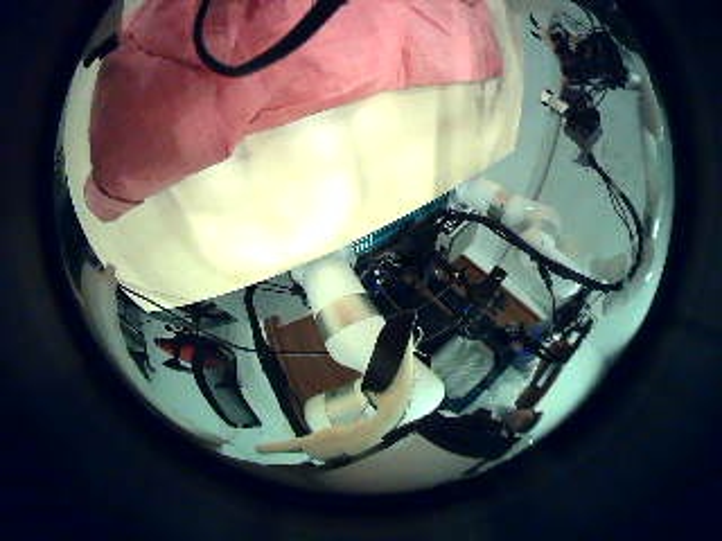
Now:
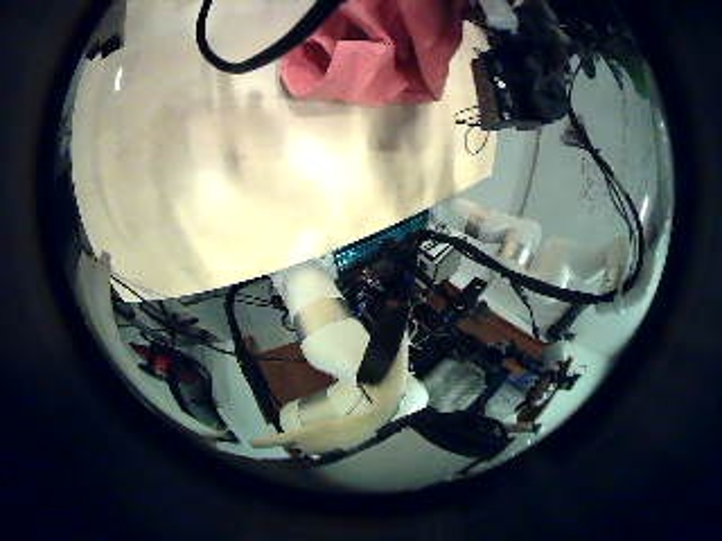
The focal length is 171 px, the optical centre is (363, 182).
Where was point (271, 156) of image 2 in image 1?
[275, 154]
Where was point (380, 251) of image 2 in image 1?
[400, 232]
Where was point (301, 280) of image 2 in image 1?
[320, 277]
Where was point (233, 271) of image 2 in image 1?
[251, 270]
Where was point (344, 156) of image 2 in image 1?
[359, 144]
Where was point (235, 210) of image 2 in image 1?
[244, 216]
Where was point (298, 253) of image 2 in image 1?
[316, 249]
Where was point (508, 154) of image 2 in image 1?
[529, 128]
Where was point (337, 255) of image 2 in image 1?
[356, 243]
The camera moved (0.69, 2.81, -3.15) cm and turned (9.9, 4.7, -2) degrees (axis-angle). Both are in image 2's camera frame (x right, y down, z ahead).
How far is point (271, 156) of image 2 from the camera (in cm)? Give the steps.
In image 1: (275, 154)
Lens distortion: too large to triangulate
Estimated depth: about 19.8 cm
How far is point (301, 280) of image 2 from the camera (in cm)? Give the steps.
In image 1: (320, 277)
Lens distortion: too large to triangulate
Estimated depth: about 24.3 cm
